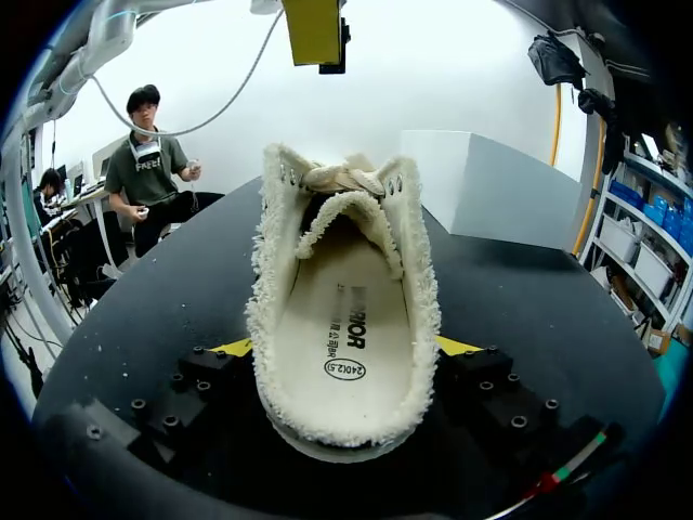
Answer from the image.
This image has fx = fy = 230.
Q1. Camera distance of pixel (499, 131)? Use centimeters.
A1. About 116.8 cm from the camera.

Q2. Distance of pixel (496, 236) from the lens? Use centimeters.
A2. It's about 29.0 cm away.

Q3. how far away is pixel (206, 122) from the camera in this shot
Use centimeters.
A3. I'd say 119.7 cm.

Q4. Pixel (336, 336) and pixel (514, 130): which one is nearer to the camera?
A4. Going with pixel (336, 336).

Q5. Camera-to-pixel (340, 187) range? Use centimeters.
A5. The camera is 17.7 cm from pixel (340, 187).

